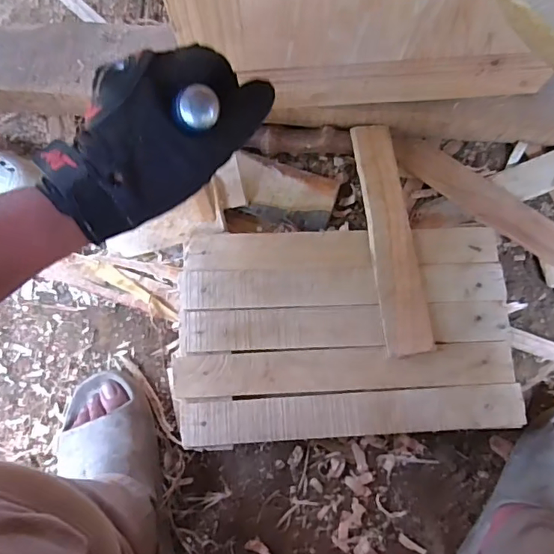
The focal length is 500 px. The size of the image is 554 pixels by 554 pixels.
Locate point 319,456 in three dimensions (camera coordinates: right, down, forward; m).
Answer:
(0.058, 0.245, 0.682)

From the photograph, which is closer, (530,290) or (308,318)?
(308,318)

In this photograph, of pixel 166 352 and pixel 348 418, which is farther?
pixel 166 352

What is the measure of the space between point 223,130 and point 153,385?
47.3 centimetres

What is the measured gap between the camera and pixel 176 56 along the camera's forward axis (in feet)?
0.964

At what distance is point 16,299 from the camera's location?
2.430 ft

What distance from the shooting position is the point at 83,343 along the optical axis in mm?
713

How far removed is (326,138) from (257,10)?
23.9 centimetres

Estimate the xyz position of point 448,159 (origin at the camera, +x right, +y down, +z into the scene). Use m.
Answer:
(0.256, -0.176, 0.748)

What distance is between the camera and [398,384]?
633mm

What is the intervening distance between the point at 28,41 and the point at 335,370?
0.642 metres

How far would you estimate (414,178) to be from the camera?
2.436ft

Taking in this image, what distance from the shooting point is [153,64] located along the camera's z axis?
28.7cm

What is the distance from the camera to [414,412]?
0.627m

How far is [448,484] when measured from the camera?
66.0cm

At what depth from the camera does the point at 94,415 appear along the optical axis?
65.3cm

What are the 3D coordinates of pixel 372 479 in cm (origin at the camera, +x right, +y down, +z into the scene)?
(12.9, 27.3, 67.4)

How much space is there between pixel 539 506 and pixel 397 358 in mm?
221

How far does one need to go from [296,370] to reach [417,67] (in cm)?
41.5

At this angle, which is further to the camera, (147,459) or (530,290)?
(530,290)

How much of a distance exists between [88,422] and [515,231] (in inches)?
24.68
